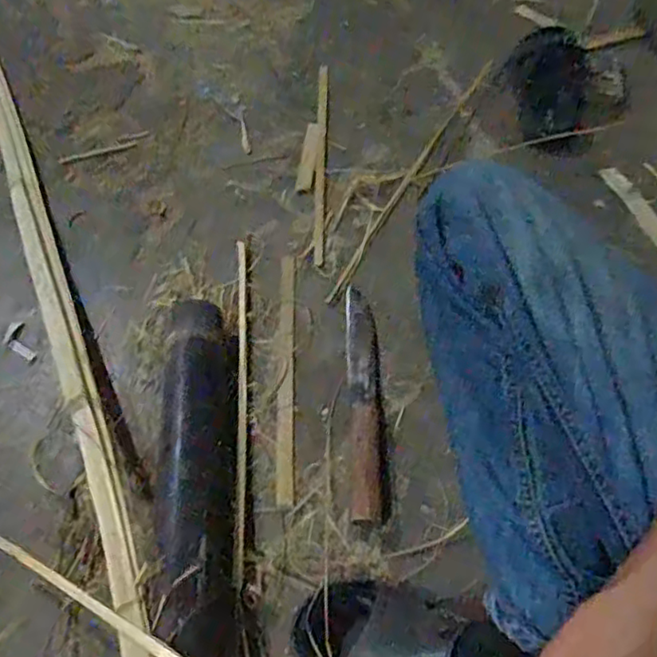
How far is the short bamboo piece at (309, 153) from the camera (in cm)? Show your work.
Endpoints: (317, 123), (301, 193)
Physical size ≈ 10.8 cm
Size in the image = sqrt((317 - 301)^2 + (193 - 123)^2) = 72 px
Focal length ≈ 630 px
Depth = focal length * physical size / size in the image = 630 * 10.8 / 72 = 94.5 cm
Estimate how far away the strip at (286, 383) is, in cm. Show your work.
Endpoints: (284, 256), (284, 508)
Physical size ≈ 31.1 cm
Size in the image = 508 - 256 = 252 px
Depth = focal length * physical size / size in the image = 630 * 31.1 / 252 = 77.8 cm
